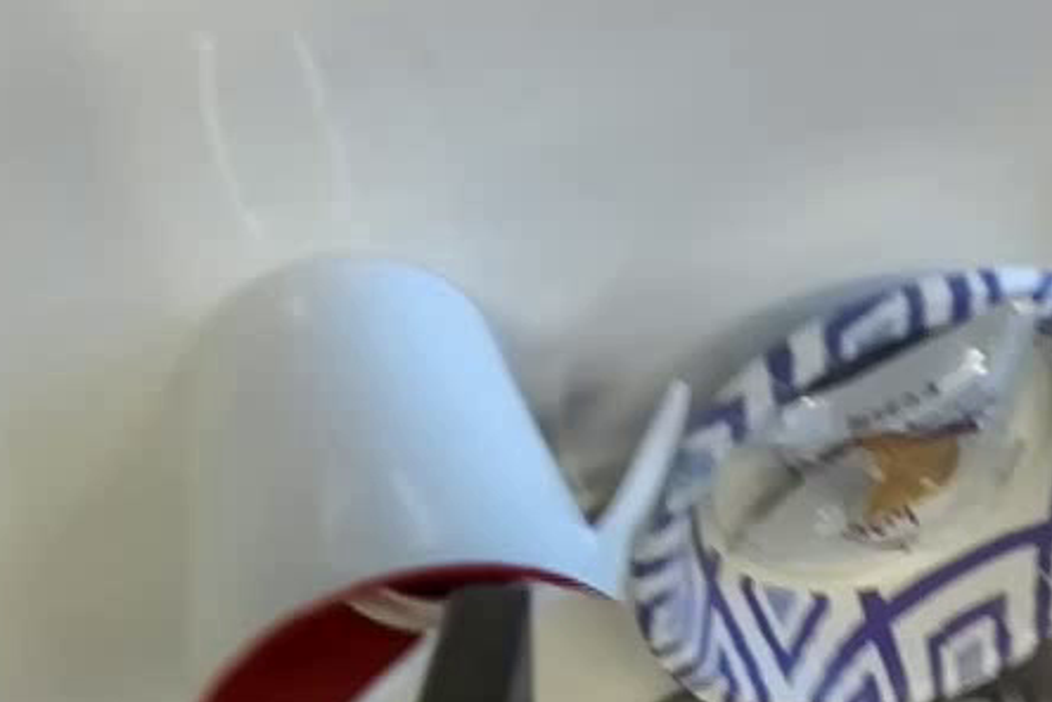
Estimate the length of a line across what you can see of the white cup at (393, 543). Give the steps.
Real span ≈ 8.7 cm
Endpoints: (188, 543), (629, 543)
Span in the image = 629 − 188 = 441 px
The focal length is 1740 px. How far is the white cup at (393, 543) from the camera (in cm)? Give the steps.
Depth = focal length × real span ÷ span in the image = 1740 × 8.7 ÷ 441 = 34.3 cm
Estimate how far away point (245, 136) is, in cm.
35.4
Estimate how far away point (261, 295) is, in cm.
37.4
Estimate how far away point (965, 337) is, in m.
0.398
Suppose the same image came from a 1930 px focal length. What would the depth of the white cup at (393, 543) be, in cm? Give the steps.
Depth = focal length × real span ÷ span in the image = 1930 × 8.7 ÷ 441 = 38.1 cm
